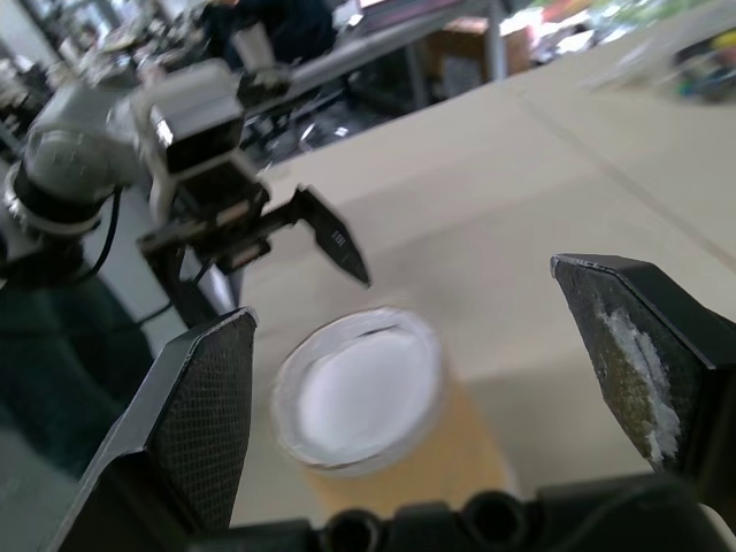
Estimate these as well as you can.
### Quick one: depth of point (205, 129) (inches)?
Looks like 8.2 inches.

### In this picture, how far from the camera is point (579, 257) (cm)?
It's 9.0 centimetres away.

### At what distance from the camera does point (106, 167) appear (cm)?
31.1 centimetres from the camera.

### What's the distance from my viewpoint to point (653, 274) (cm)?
Maybe 7.3 centimetres.

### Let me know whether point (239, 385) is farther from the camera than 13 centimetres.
No.

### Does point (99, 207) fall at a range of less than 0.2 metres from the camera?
No.

